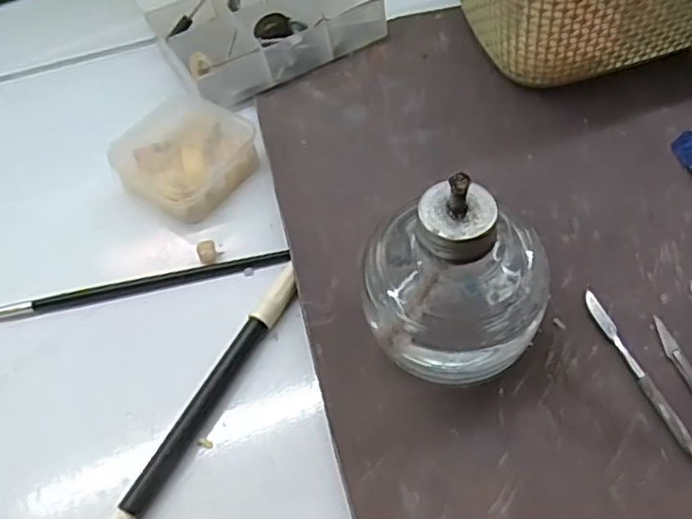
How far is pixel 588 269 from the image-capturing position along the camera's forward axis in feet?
0.945

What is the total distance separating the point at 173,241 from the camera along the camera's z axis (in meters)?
0.326

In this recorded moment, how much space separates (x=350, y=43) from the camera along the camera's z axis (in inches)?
14.87

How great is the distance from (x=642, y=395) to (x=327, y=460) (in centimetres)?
13.0

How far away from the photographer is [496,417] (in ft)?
0.851

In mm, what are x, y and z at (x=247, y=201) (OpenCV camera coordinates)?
(-46, -29, 331)

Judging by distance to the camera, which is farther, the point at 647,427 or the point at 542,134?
the point at 542,134

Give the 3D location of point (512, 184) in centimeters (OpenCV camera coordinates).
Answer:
(8.4, -3.8, 32.1)

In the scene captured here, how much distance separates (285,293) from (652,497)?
0.559 ft

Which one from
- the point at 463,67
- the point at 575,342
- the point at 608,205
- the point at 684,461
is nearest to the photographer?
the point at 684,461

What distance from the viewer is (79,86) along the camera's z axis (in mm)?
385

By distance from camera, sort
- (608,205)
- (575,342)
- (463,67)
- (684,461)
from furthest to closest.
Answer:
1. (463,67)
2. (608,205)
3. (575,342)
4. (684,461)

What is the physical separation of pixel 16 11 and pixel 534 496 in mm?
402

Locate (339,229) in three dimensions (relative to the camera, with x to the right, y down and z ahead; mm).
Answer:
(-2, -14, 311)

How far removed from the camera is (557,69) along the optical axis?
1.083 ft

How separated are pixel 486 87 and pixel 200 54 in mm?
158

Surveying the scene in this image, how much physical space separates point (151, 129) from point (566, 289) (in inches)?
8.65

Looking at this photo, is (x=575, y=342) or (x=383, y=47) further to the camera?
(x=383, y=47)

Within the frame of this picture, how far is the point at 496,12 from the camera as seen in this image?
0.323 meters

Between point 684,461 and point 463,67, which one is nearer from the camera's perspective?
point 684,461

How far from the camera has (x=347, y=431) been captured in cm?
26.1

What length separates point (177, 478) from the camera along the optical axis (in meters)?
0.266
